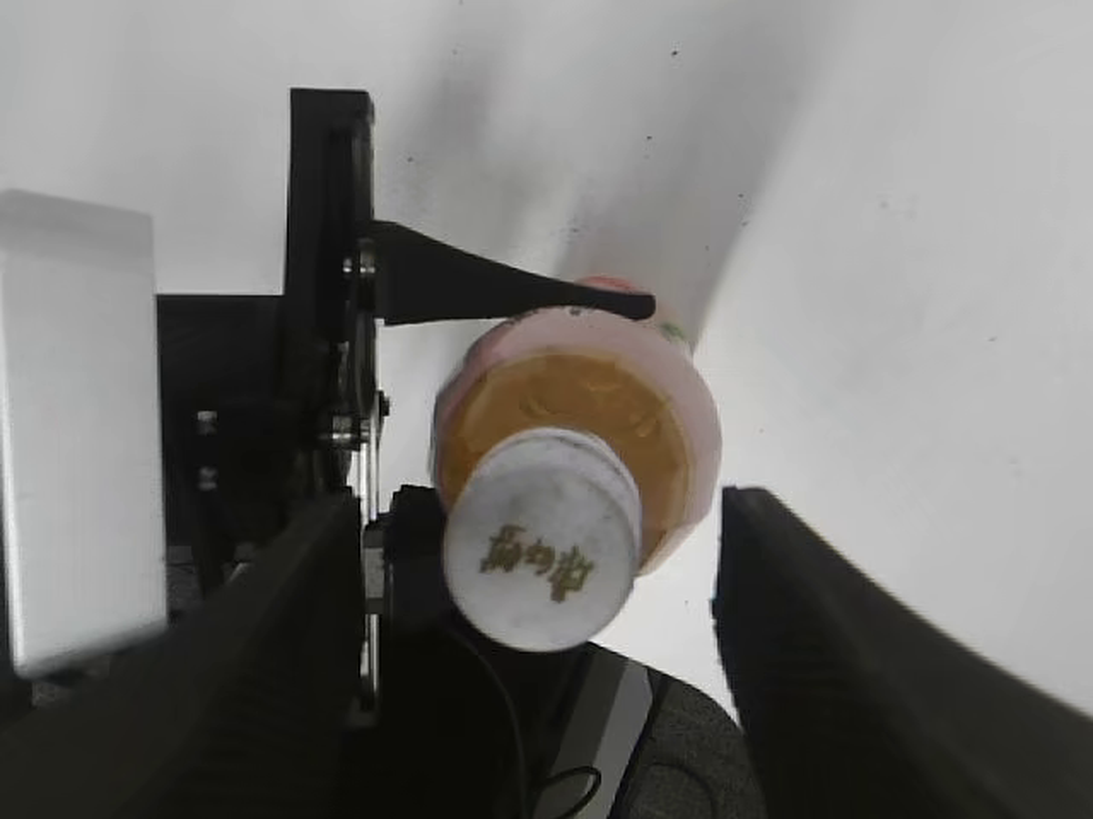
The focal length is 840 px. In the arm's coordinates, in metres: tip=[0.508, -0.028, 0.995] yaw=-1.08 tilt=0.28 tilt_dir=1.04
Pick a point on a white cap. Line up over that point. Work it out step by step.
White cap: pixel (543, 521)
Spot straight below the gripper: (544, 549)
Offset right in the picture: about 0.000 m
Offset up in the picture: about 0.004 m
Picture right, in the arm's axes = (cos(yaw), sin(yaw)) = (cos(-1.08), sin(-1.08)) = (0.471, -0.882)
Picture up, in the arm's axes = (-sin(yaw), cos(yaw)) = (0.882, 0.471)
Move = offset right * picture right + offset up * picture up = 0.000 * (0.471, -0.882) + 0.004 * (0.882, 0.471) = (0.004, 0.002) m
Goal = tip + move = (0.508, -0.028) + (0.004, 0.002) = (0.512, -0.026) m
Length of the move = sqrt(0.004^2 + 0.002^2) = 0.004 m
Lined up before the move (within 0.02 m)? 0.004 < 0.02, so yes
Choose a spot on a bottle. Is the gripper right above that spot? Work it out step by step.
Bottle: pixel (627, 478)
Spot straight below the gripper: (544, 549)
Offset right in the picture: about 0.012 m
Offset up in the picture: about 0.007 m
Picture right, in the arm's axes = (cos(yaw), sin(yaw)) = (cos(-1.08), sin(-1.08)) = (0.471, -0.882)
Picture up, in the arm's axes = (-sin(yaw), cos(yaw)) = (0.882, 0.471)
Move = offset right * picture right + offset up * picture up = 0.012 * (0.471, -0.882) + 0.007 * (0.882, 0.471) = (0.012, -0.007) m
Goal = tip + move = (0.508, -0.028) + (0.012, -0.007) = (0.520, -0.035) m
Length of the move = sqrt(0.012^2 + (-0.007)^2) = 0.014 m
Lined up (within 0.02 m)? 0.014 < 0.02, so yes
